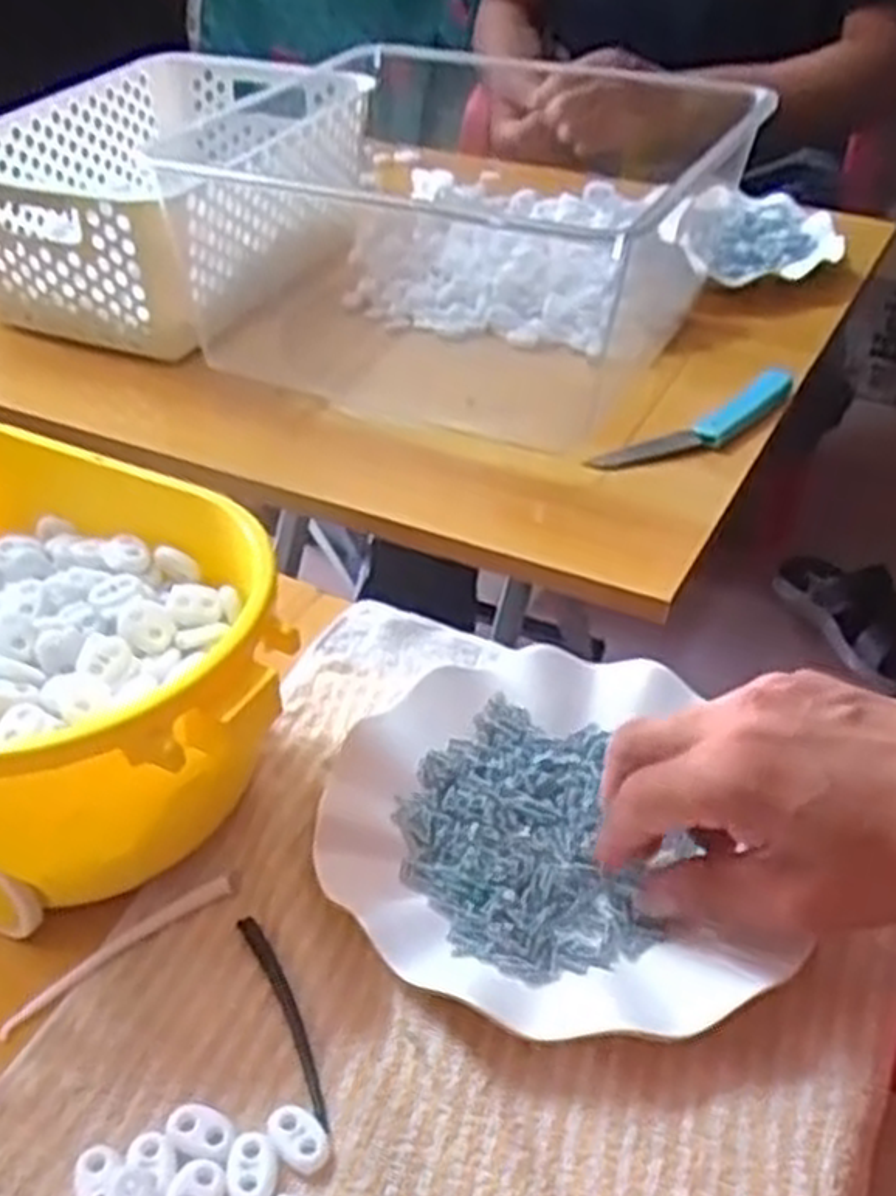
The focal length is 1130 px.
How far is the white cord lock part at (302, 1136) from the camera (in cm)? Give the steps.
Edges: (275, 1109), (319, 1173)
Physical size ≈ 2.4 cm
Size in the image = √((319 - 275)² + (1173 - 1109)²) = 78 px
Distance = focal length × physical size / size in the image = 1130 × 2.4 / 78 = 34.8 cm
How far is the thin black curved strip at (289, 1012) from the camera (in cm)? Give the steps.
Edges: (241, 918), (329, 1133)
Physical size ≈ 7.9 cm
Size in the image = √((329 - 241)² + (1133 - 918)²) = 232 px
Distance = focal length × physical size / size in the image = 1130 × 7.9 / 232 = 38.5 cm
